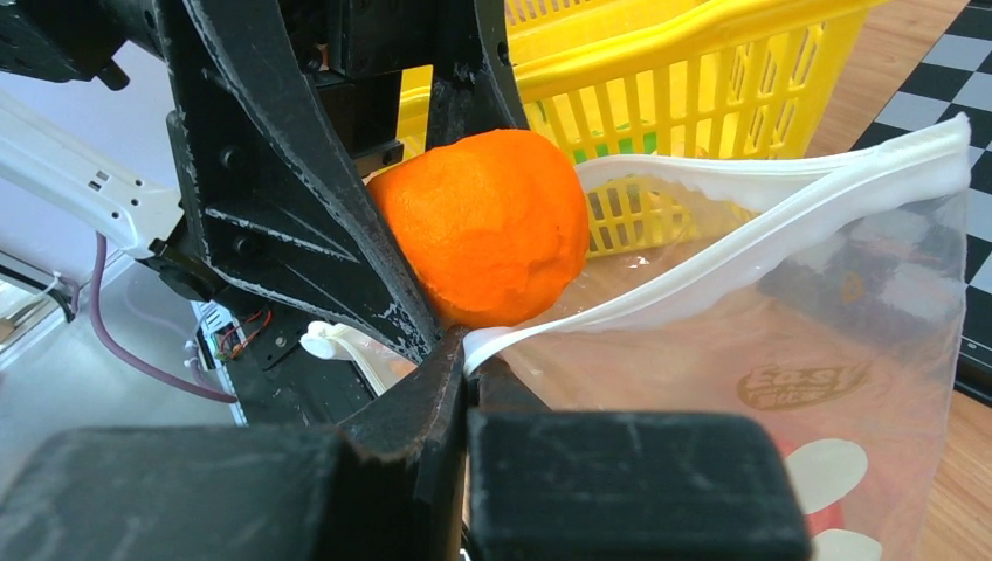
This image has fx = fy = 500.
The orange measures 2.1 inches across.
